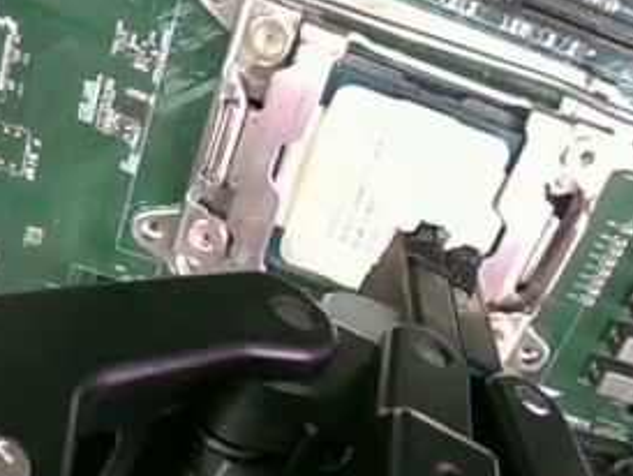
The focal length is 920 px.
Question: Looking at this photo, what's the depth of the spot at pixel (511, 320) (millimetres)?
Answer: around 210 mm

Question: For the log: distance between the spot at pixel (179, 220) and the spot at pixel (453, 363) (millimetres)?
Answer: around 103 mm

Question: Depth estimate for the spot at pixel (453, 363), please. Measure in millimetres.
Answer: around 120 mm

